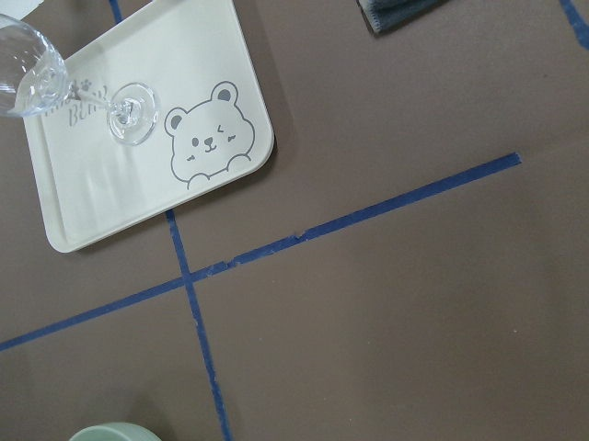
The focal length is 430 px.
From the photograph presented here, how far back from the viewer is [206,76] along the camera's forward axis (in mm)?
442

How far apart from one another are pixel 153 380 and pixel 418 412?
0.271 m

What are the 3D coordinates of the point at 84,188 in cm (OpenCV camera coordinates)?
(-24.8, -3.6, 50.0)

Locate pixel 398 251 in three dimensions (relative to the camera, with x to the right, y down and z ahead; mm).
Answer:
(86, 27, 359)

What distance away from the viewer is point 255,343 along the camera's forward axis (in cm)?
40.6

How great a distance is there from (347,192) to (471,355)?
16.6 cm

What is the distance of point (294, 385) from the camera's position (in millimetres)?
388

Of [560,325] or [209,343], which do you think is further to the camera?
[209,343]

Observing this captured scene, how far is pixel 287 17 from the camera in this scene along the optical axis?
1.349 ft

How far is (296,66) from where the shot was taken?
40.4cm

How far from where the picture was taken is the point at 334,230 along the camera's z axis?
0.381 meters

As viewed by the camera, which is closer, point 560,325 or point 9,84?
point 560,325

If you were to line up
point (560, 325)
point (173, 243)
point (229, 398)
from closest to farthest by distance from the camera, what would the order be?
point (560, 325), point (229, 398), point (173, 243)

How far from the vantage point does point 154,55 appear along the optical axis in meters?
0.471

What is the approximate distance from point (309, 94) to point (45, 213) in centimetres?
35.1

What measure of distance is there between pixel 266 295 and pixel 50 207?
0.994ft

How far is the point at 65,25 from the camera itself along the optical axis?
0.529 metres

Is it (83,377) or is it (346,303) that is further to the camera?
(83,377)

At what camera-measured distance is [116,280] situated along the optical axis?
0.476 metres

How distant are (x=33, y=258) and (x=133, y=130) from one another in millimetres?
216

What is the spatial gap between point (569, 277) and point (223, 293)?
296 mm

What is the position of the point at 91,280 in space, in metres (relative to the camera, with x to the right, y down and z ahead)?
(-0.235, 0.071, 0.490)

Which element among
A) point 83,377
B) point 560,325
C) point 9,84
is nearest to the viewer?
point 560,325
